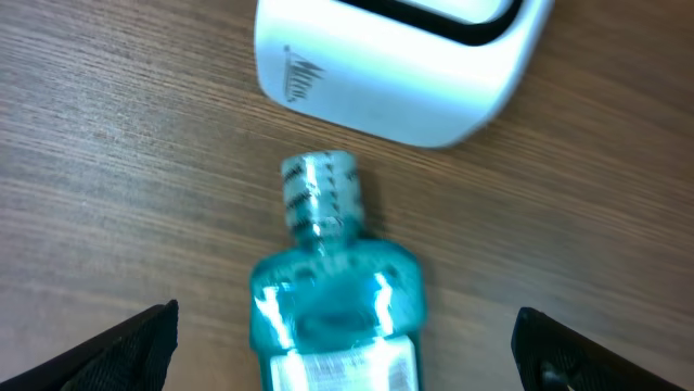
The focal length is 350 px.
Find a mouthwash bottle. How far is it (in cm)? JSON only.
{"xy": [338, 304], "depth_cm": 13.4}
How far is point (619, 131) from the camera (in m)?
0.194
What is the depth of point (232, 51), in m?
0.168
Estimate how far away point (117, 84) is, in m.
0.161
